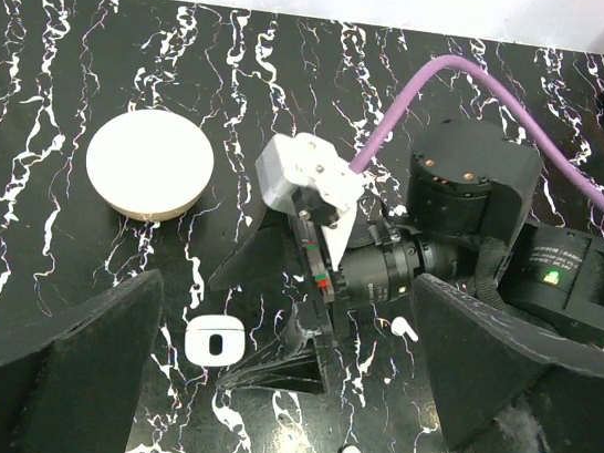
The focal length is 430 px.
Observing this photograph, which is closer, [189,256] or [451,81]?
[189,256]

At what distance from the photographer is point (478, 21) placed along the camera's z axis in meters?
0.670

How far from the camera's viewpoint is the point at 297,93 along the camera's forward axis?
1.838 ft

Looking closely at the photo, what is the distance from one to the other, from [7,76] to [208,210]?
278 millimetres

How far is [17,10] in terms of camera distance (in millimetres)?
514

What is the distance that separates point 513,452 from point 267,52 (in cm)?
57.6

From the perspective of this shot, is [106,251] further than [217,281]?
Yes

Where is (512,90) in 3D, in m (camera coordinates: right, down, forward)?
(0.323, -0.209, 0.663)

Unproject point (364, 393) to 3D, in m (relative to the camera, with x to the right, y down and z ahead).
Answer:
(0.060, 0.162, 0.419)

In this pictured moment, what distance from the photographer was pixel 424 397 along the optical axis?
17.00 inches

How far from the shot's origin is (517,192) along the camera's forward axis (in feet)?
0.729

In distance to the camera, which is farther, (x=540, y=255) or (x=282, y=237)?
(x=282, y=237)

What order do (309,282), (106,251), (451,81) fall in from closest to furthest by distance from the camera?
(309,282)
(106,251)
(451,81)

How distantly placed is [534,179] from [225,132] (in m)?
0.361

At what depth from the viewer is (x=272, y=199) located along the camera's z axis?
9.09 inches

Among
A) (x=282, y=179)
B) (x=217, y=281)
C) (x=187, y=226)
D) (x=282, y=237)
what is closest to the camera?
(x=282, y=179)

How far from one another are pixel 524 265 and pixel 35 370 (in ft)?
0.896

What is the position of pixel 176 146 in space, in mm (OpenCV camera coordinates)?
(-123, -78, 419)

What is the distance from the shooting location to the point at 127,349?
0.386 ft

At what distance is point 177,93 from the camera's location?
51.8cm

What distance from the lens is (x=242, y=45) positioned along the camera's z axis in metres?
0.575

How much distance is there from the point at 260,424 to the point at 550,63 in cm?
71.2

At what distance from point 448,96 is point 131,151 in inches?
17.63
